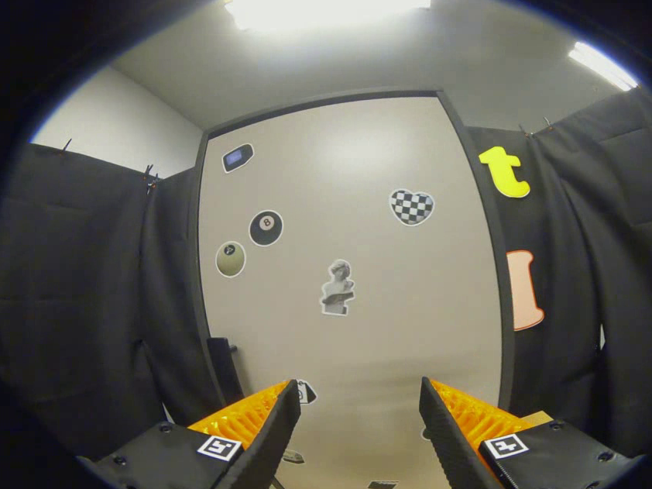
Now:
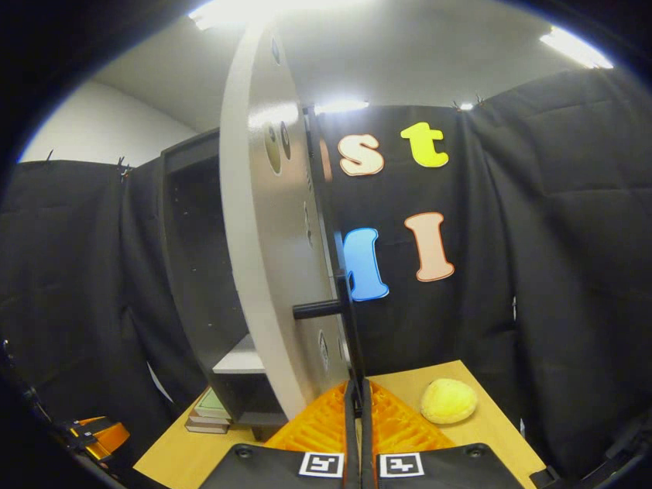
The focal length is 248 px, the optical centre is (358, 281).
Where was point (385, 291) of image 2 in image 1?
hidden
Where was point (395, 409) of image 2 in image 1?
on the gripper
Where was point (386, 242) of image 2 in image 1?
hidden
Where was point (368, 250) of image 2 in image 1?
hidden
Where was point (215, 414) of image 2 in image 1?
hidden
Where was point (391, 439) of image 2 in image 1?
on the gripper
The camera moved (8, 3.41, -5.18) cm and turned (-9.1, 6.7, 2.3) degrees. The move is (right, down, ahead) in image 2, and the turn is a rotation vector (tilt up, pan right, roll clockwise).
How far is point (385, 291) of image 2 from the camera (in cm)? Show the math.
In image 1: hidden, so can't triangulate
Depth ≈ 99.2 cm
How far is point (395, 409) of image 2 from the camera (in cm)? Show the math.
In image 1: it moves with the camera, so can't triangulate
Depth ≈ 9.7 cm
